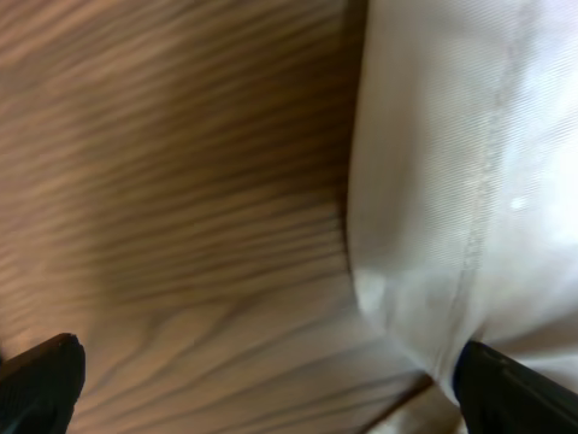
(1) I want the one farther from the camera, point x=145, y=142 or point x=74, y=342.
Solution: Point x=145, y=142 is the more distant one.
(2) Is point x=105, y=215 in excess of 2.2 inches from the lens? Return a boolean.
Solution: true
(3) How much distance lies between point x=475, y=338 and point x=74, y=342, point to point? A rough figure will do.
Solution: About 4 inches, straight-line.
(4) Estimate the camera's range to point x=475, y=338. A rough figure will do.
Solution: That's 4 inches.
